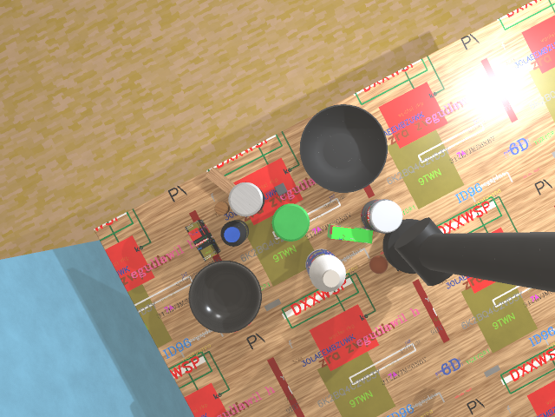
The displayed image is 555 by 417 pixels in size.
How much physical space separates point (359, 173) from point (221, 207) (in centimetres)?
30.6

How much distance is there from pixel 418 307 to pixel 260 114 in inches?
40.53

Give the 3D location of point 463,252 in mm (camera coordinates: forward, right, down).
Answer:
(637, 272, 64)

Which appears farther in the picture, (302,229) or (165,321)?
(165,321)

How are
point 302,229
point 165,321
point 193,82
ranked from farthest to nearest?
point 193,82, point 165,321, point 302,229

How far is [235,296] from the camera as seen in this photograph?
0.972 meters

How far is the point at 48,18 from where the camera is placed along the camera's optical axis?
1731 mm

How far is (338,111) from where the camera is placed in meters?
0.939

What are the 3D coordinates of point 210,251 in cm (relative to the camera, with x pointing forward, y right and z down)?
(90.8, -13.6, 8.7)

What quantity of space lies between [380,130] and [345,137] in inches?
3.10

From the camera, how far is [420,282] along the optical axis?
0.974 m

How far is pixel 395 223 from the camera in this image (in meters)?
0.874

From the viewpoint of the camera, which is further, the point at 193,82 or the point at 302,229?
the point at 193,82

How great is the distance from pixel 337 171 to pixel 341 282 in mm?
260

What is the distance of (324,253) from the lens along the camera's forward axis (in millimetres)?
885

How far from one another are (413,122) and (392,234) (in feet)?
0.835

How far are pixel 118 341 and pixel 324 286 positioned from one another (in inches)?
22.97

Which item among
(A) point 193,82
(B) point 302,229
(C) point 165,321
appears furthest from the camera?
(A) point 193,82

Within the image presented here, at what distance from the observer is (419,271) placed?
0.825 m

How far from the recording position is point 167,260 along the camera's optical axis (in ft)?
3.203

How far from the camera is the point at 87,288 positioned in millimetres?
1090

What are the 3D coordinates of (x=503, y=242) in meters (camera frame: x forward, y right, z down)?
(0.549, 0.286, 0.043)
